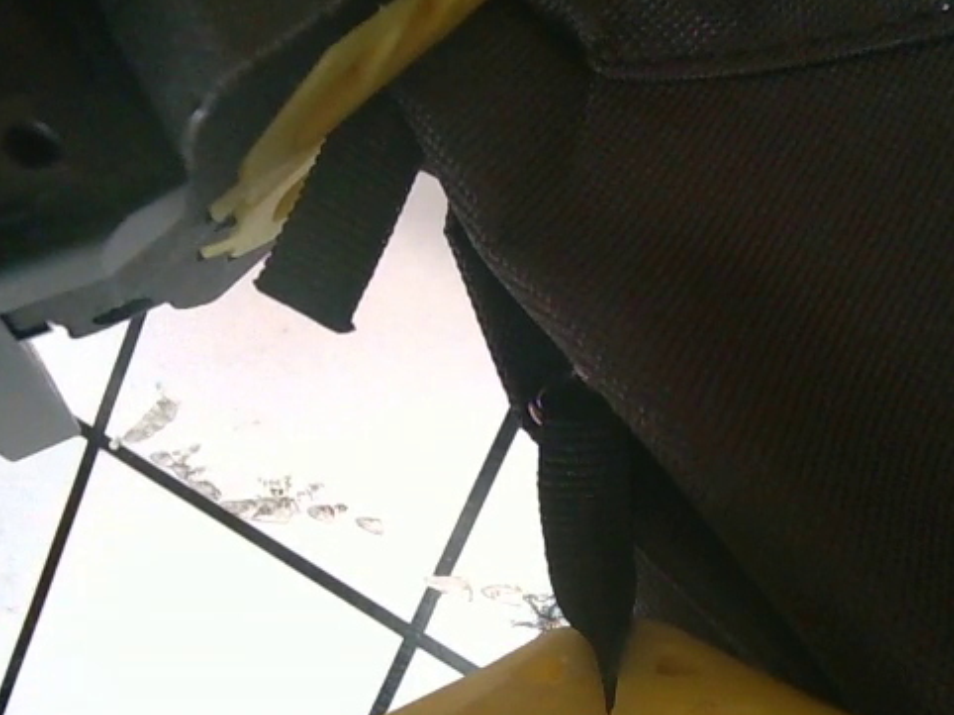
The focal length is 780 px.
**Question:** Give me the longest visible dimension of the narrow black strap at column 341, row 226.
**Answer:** 0.9 in

